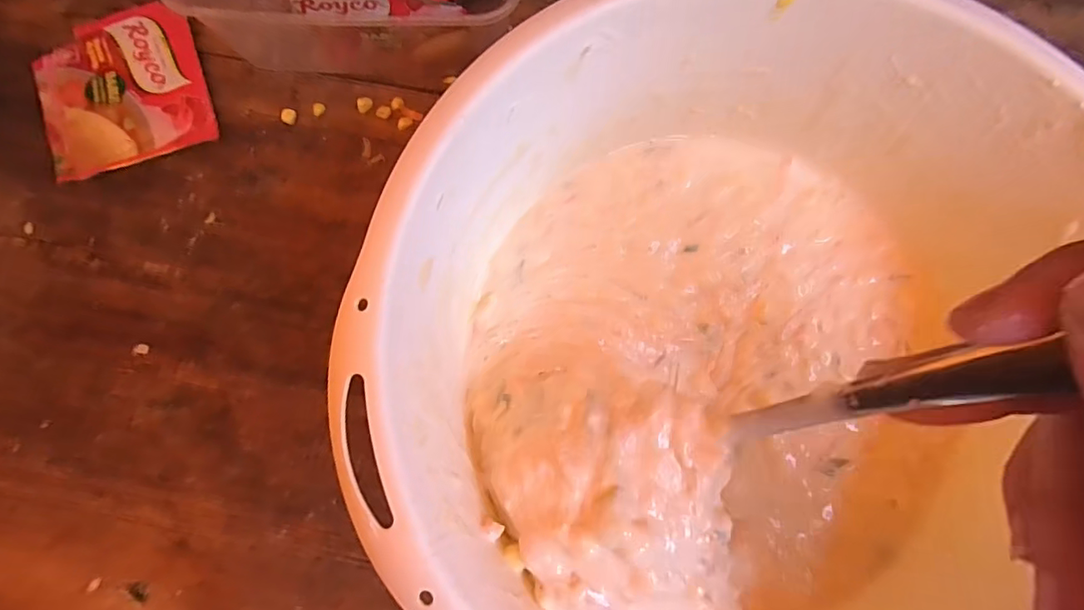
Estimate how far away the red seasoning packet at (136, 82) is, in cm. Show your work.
Endpoints: (41, 114), (201, 65)
True span ≈ 8.4 cm
Span in the image = √((201 − 41)² + (114 − 65)²) = 167 px
Focal length ≈ 540 px
Depth = focal length × true span / span in the image = 540 × 8.4 / 167 = 27.2 cm
